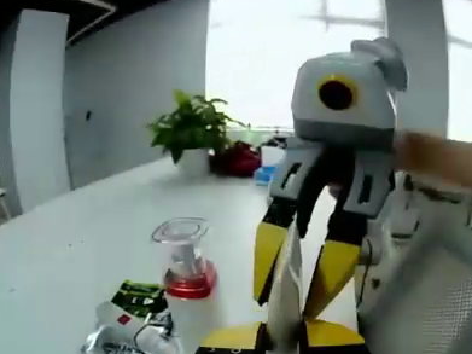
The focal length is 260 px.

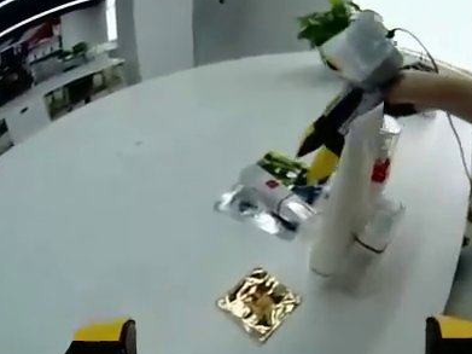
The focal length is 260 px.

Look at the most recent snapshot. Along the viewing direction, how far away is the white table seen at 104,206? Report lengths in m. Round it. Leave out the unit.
0.37
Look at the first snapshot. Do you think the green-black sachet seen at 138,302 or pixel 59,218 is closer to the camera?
green-black sachet seen at 138,302
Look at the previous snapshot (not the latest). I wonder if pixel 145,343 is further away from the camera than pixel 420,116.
No
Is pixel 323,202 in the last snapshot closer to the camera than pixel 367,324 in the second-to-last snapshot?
No
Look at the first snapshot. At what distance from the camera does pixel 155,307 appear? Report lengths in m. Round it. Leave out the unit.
0.31
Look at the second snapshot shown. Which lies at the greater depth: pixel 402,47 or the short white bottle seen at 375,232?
pixel 402,47
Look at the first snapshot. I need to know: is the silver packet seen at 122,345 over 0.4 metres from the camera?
No
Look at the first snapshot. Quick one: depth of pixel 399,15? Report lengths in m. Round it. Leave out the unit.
1.70
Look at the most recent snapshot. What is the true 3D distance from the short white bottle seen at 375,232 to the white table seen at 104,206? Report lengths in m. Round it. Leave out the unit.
0.37
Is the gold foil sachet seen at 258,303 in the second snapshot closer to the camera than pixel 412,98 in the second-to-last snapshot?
Yes
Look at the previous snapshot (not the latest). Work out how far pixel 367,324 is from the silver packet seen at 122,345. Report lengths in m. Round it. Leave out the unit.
0.31
